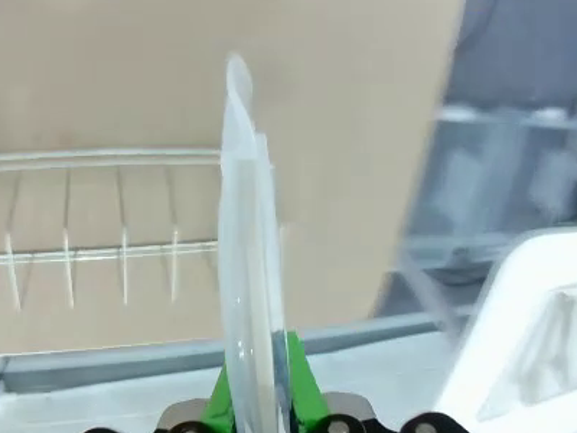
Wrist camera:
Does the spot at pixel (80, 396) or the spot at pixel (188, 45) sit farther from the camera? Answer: spot at pixel (80, 396)
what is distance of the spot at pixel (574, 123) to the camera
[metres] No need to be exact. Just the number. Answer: 1.6
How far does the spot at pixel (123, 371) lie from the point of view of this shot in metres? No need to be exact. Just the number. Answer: 1.7
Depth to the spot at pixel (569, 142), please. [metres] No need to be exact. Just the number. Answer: 1.6
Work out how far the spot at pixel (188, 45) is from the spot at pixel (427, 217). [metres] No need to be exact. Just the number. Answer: 1.4
